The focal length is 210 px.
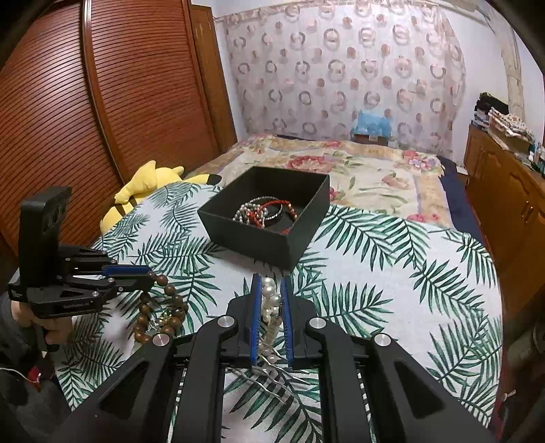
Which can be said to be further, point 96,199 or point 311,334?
point 96,199

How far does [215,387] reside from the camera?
4.8 cm

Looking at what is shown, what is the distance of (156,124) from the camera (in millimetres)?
902

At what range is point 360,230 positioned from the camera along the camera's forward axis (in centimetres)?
25.8

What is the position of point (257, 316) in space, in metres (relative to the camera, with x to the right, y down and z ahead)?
(-0.006, 0.037, 0.085)

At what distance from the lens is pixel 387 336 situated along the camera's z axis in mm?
65

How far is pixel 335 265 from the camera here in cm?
22.6

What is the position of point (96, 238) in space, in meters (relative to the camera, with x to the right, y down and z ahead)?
(-0.850, 0.039, 0.756)

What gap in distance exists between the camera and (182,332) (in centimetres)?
18.8

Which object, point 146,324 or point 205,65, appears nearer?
point 146,324

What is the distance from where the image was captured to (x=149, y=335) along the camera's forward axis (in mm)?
183

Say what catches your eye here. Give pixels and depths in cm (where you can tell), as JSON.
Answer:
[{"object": "floral quilt", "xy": [368, 170], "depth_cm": 94.7}, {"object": "black open box", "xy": [252, 235], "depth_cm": 21.9}, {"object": "brown wooden bead bracelet", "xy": [170, 307]}, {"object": "wooden slatted wardrobe", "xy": [102, 102]}, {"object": "silver hair fork", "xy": [272, 359], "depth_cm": 16.0}, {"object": "palm-leaf cloth", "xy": [392, 290], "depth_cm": 18.7}]

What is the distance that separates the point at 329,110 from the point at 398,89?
70.7 centimetres

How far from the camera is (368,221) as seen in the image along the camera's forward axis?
10.53 inches

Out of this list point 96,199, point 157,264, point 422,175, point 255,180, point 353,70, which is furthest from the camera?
point 353,70

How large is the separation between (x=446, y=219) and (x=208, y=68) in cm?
159.2

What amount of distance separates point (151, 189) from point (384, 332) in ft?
2.613

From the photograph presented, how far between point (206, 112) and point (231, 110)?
107.6 cm
